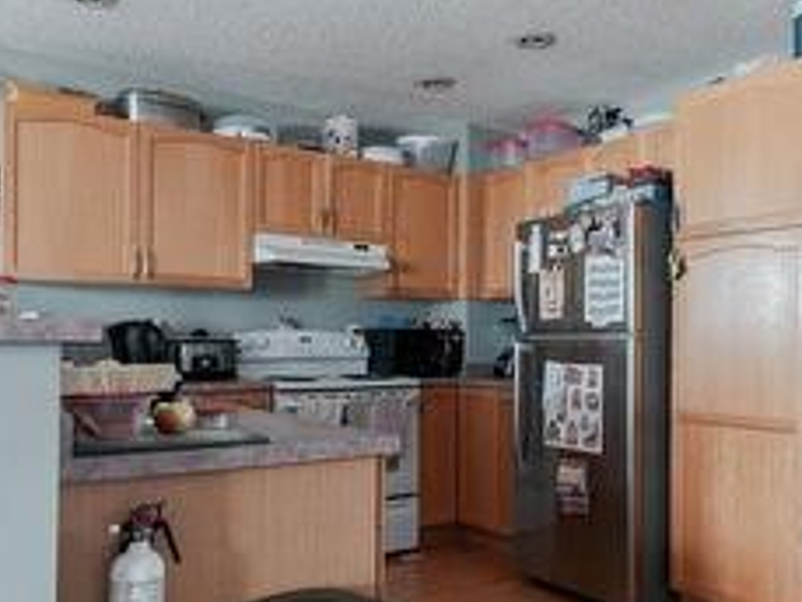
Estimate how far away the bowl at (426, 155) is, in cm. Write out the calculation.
Endpoints: (396, 144), (457, 150)
Actual span ≈ 34.4 cm
Span in the image = √((457 − 396)² + (150 − 144)²) = 61 px
Focal length ≈ 820 px
Depth = focal length × actual span / span in the image = 820 × 34.4 / 61 = 462.4 cm
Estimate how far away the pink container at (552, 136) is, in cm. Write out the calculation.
Endpoints: (521, 140), (581, 128)
Actual span ≈ 33.1 cm
Span in the image = √((581 − 521)² + (140 − 128)²) = 61 px
Depth = focal length × actual span / span in the image = 820 × 33.1 / 61 = 445.0 cm
